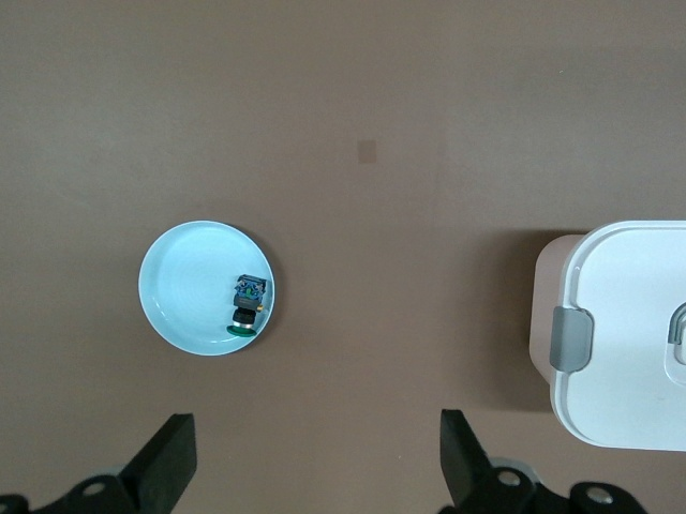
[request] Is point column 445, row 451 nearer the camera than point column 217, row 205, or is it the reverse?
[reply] Point column 445, row 451.
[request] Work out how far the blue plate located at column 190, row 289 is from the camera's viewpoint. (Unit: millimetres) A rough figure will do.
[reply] 573 millimeters.
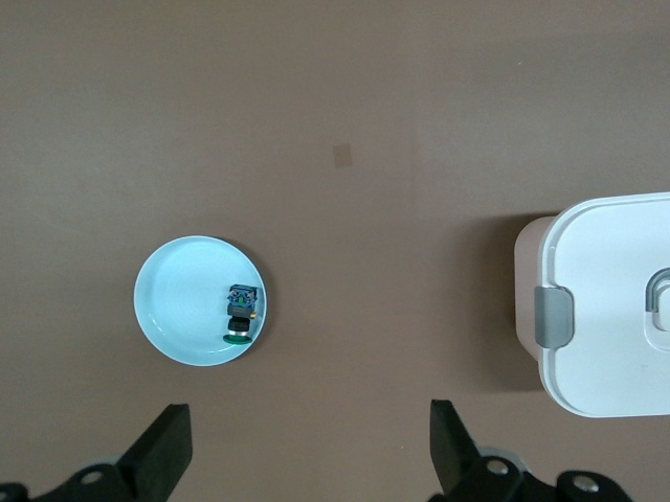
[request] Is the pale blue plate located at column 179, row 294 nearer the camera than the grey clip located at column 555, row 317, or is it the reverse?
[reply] The grey clip.
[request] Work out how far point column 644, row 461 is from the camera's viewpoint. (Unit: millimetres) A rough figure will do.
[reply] 592 millimeters.
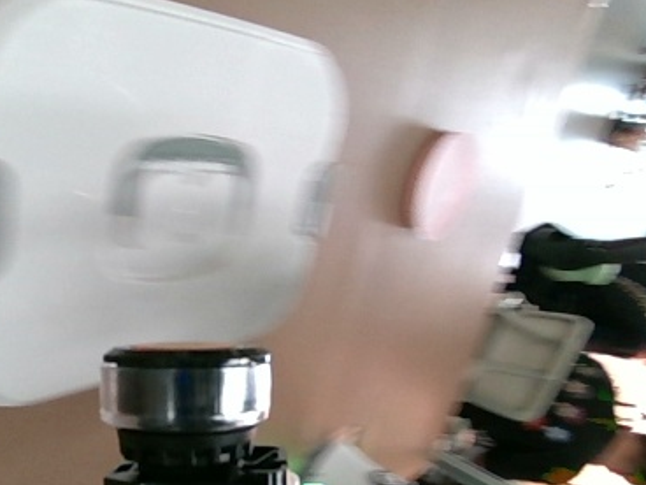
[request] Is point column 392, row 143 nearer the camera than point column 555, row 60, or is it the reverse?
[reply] Point column 392, row 143.
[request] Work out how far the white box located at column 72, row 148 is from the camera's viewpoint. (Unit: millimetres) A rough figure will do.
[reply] 350 millimeters.
